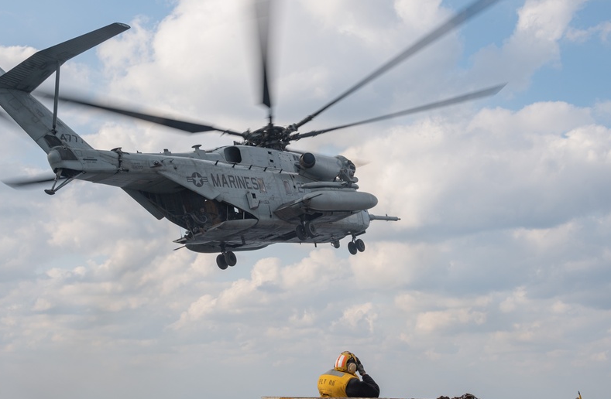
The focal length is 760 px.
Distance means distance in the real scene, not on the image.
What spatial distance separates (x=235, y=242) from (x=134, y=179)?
5.78m

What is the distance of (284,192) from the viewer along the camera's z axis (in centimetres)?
3081

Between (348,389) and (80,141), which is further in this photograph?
(80,141)

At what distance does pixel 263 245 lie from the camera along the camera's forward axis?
107 ft

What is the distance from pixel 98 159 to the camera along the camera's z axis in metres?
25.7

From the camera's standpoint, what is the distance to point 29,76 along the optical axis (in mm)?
25917

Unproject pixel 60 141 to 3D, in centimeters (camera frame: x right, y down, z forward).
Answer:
(-851, -203, 2633)

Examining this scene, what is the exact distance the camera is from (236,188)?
2909 centimetres

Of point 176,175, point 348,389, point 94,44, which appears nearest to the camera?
point 348,389

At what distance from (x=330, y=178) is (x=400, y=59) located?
8028mm

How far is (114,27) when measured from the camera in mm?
21570

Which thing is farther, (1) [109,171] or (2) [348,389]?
(1) [109,171]

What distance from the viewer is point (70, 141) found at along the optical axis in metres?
26.6

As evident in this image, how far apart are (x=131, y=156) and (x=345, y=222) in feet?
33.5

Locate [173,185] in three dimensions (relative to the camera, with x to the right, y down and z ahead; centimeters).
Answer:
(-499, -51, 2876)

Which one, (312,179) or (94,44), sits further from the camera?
(312,179)

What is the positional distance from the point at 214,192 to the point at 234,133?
12.3 feet

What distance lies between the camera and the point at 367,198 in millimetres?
31737

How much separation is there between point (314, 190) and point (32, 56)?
12.3m

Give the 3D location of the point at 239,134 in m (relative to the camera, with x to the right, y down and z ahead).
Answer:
(-2.75, -2.70, 31.63)

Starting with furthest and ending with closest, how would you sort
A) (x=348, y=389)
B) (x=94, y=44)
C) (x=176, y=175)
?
(x=176, y=175)
(x=94, y=44)
(x=348, y=389)

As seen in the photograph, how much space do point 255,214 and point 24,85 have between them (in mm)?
9591

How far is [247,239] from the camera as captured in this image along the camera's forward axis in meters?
31.4
